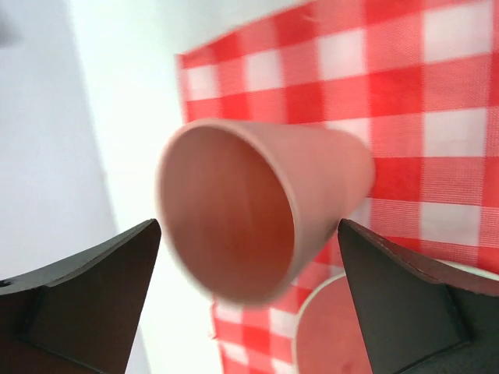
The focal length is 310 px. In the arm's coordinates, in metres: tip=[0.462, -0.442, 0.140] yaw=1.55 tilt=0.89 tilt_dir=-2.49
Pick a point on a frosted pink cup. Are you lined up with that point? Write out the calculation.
Frosted pink cup: at (239, 190)
Going straight down, the gripper lands at: (334, 188)
Gap right in the picture ≈ -0.026 m
Gap up in the picture ≈ 0.009 m
Picture right, in the arm's axes = (cos(yaw), sin(yaw)) = (cos(1.55), sin(1.55)) = (0.021, 1.000)
Picture up, in the arm's axes = (-sin(yaw), cos(yaw)) = (-1.000, 0.021)
Move = gap right × picture right + gap up × picture up = -0.026 × (0.021, 1.000) + 0.009 × (-1.000, 0.021) = (-0.010, -0.026) m
New position = tip + move = (0.462, -0.442) + (-0.010, -0.026) = (0.452, -0.468) m
Distance to move = √((-0.010)² + (-0.026)²) = 0.028 m
Lined up (within 0.02 m)? 0.028 ≥ 0.02, so no
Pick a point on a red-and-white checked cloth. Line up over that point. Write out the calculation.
Red-and-white checked cloth: at (399, 73)
Going straight down, the gripper lands at: (334, 188)
Gap right in the picture ≈ 0.039 m
Gap up in the picture ≈ 0.079 m
Picture right, in the arm's axes = (cos(yaw), sin(yaw)) = (cos(1.55), sin(1.55)) = (0.021, 1.000)
Picture up, in the arm's axes = (-sin(yaw), cos(yaw)) = (-1.000, 0.021)
Move = gap right × picture right + gap up × picture up = 0.039 × (0.021, 1.000) + 0.079 × (-1.000, 0.021) = (-0.078, 0.041) m
New position = tip + move = (0.462, -0.442) + (-0.078, 0.041) = (0.384, -0.401) m
Distance to move = √((-0.078)² + 0.041²) = 0.088 m
Lined up before moving (within 0.02 m)? 0.088 ≥ 0.02, so no
